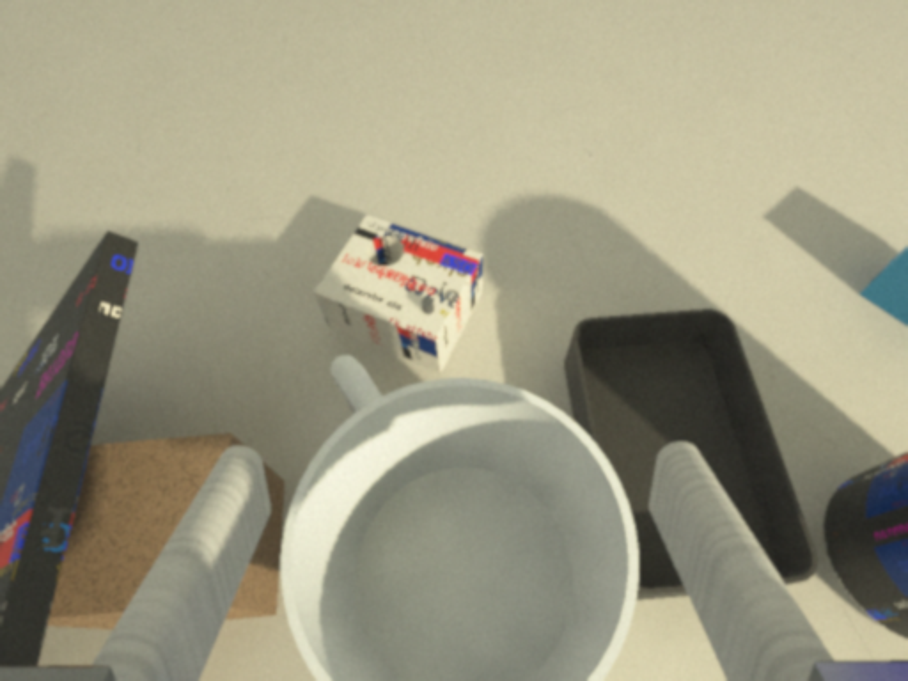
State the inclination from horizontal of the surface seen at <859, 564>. 90 degrees.
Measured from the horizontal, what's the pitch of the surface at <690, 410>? 0 degrees.
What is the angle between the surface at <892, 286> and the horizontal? 90 degrees.
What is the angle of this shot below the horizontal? 61 degrees.
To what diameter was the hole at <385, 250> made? 1.8 cm.
